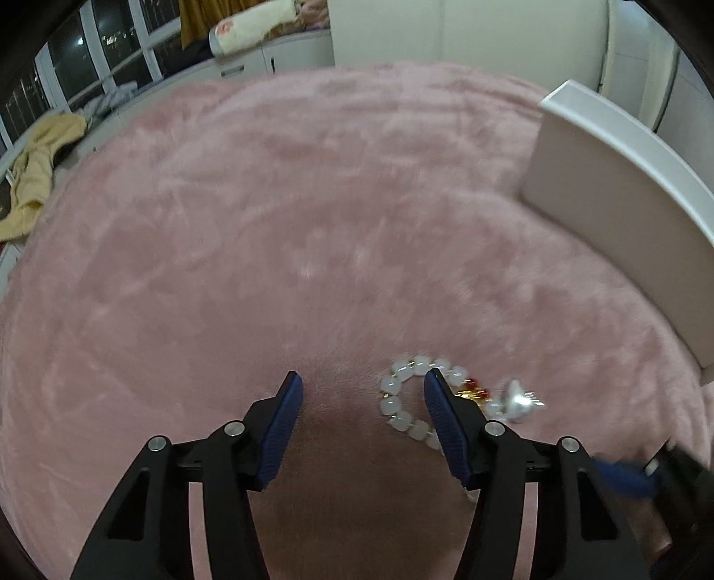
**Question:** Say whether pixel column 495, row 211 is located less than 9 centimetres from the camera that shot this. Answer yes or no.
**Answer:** No.

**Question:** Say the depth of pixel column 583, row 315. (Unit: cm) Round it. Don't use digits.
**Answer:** Fourteen centimetres.

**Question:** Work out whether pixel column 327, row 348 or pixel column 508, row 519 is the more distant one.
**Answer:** Pixel column 327, row 348.

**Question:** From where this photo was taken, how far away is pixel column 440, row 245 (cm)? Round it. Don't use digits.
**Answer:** Sixteen centimetres.

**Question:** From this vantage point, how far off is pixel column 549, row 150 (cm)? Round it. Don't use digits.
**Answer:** Fourteen centimetres.

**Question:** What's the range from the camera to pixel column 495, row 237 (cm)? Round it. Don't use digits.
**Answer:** Seventeen centimetres.

